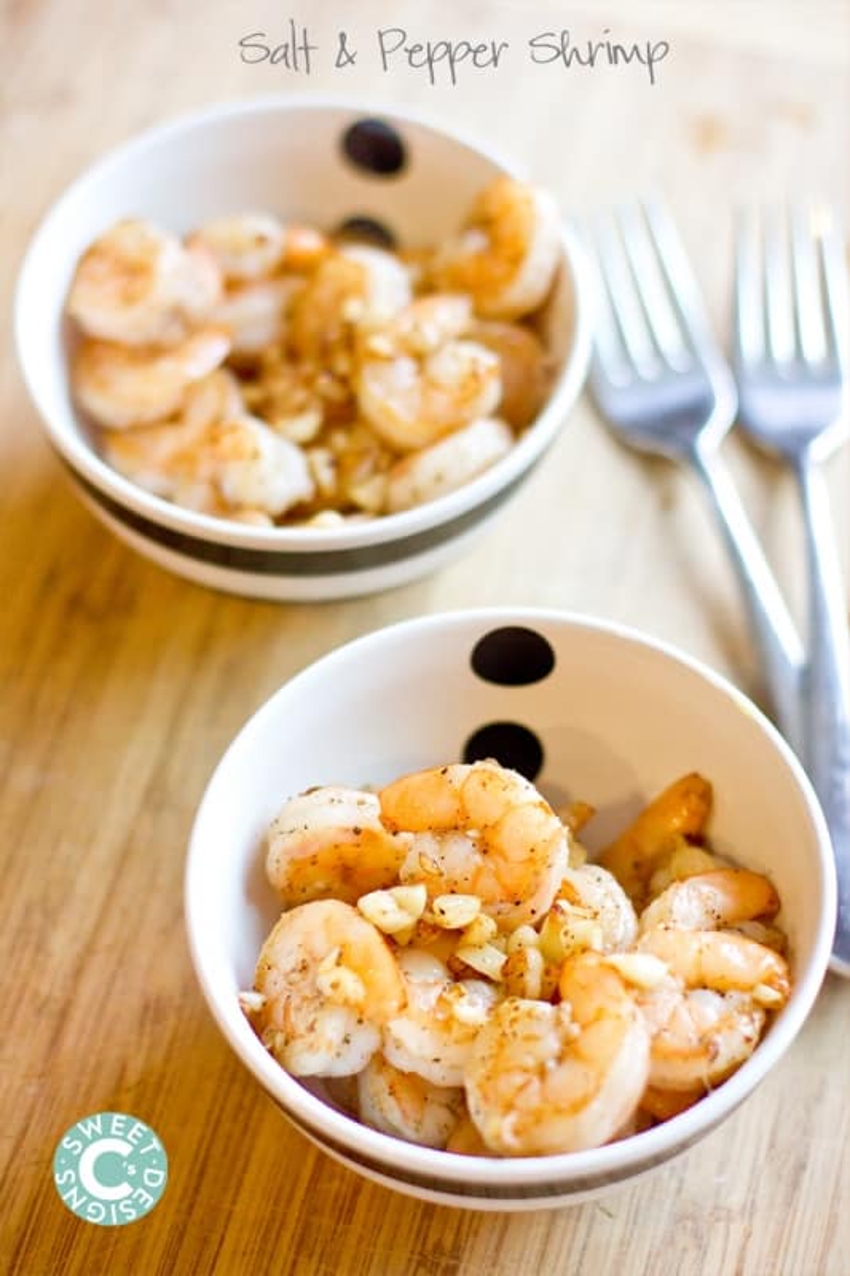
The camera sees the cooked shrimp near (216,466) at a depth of 48.8cm.
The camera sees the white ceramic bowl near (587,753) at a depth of 47.0cm.
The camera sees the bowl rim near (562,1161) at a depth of 38.8cm.
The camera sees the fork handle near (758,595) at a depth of 50.3cm.
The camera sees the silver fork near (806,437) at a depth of 52.8cm.
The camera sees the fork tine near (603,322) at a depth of 54.4cm.
